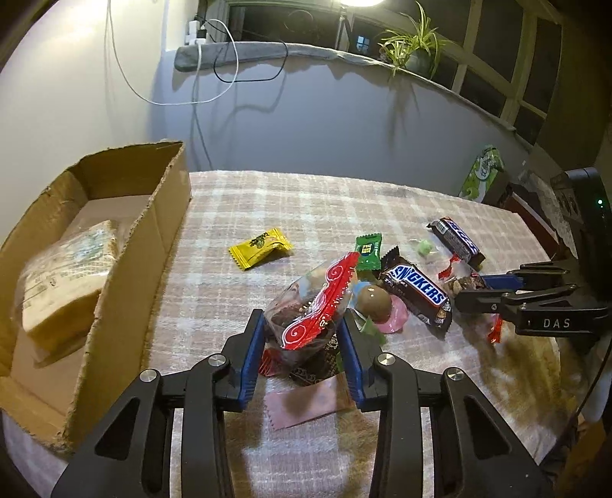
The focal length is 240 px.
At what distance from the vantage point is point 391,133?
649mm

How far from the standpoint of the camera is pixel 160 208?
0.141m

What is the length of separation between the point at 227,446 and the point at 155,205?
0.153 meters

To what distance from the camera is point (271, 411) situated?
10.4cm

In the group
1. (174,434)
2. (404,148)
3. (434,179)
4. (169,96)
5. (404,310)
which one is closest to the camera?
(174,434)

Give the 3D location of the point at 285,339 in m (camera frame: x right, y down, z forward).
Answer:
(-0.006, 0.030, 0.078)

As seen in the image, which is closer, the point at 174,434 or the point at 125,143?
the point at 174,434

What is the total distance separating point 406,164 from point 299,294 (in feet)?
2.661

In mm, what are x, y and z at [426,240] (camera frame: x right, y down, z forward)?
(140, -14, 236)

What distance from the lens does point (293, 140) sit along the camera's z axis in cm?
64.1

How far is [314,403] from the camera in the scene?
109 mm

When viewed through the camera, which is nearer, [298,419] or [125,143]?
[298,419]

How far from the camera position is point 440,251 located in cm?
22.7

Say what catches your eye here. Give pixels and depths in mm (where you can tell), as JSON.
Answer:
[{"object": "wrapped yellow cake", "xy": [65, 276]}, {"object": "pink sachet", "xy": [306, 402], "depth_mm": 108}, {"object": "green sweet", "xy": [368, 249], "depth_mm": 194}, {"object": "yellow sweet", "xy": [262, 247], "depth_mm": 183}, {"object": "cardboard box", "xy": [126, 261], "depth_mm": 98}, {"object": "green carton", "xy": [484, 172], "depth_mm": 680}]

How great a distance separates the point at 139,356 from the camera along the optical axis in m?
0.107

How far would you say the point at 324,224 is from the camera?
0.745 feet

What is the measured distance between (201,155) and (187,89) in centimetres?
21.8

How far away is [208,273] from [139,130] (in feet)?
1.574
